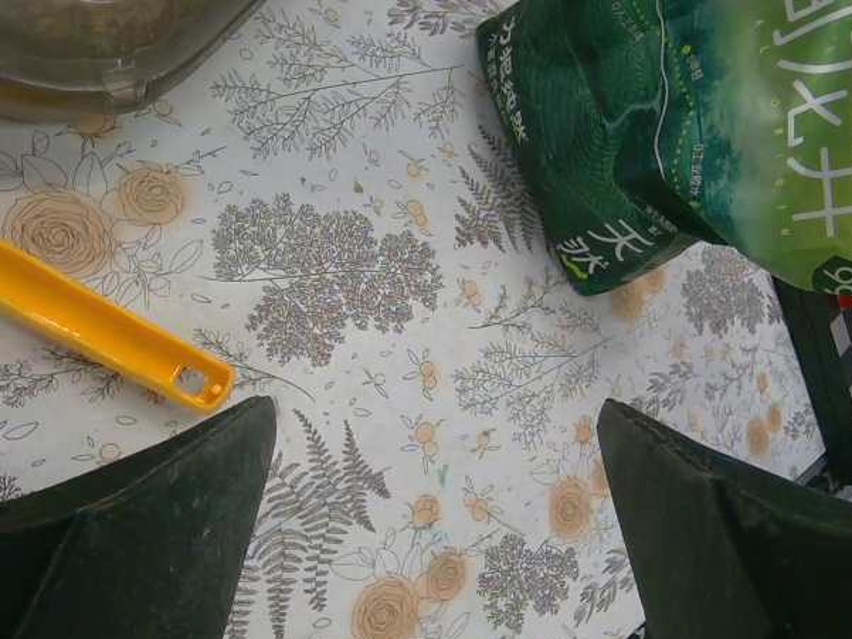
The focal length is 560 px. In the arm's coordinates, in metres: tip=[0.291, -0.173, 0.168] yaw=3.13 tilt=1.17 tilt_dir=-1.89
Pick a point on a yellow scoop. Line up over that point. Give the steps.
Yellow scoop: at (38, 296)
Spot straight below the gripper: (262, 430)
Gap right in the image ≈ -0.095 m
Gap up in the image ≈ 0.047 m
Image right, in the arm's axes = (cos(yaw), sin(yaw)) = (cos(3.13), sin(3.13)) = (-1.000, 0.012)
Image up, in the arm's axes = (-sin(yaw), cos(yaw)) = (-0.012, -1.000)
Move = gap right * image right + gap up * image up = -0.095 * (-1.000, 0.012) + 0.047 * (-0.012, -1.000) = (0.094, -0.048) m
Goal = tip + move = (0.291, -0.173) + (0.094, -0.048) = (0.385, -0.221) m
Distance to move = sqrt(0.094^2 + (-0.048)^2) = 0.106 m
Lined up already (within 0.02 m)? 0.106 >= 0.02, so no
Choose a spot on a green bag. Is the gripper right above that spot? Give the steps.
Green bag: at (672, 123)
Spot straight below the gripper: (262, 430)
Gap right in the image ≈ 0.161 m
Gap up in the image ≈ 0.157 m
Image right, in the arm's axes = (cos(yaw), sin(yaw)) = (cos(3.13), sin(3.13)) = (-1.000, 0.012)
Image up, in the arm's axes = (-sin(yaw), cos(yaw)) = (-0.012, -1.000)
Move = gap right * image right + gap up * image up = 0.161 * (-1.000, 0.012) + 0.157 * (-0.012, -1.000) = (-0.163, -0.155) m
Goal = tip + move = (0.291, -0.173) + (-0.163, -0.155) = (0.128, -0.328) m
Distance to move = sqrt((-0.163)^2 + (-0.155)^2) = 0.225 m
Lined up (within 0.02 m)? 0.225 >= 0.02, so no
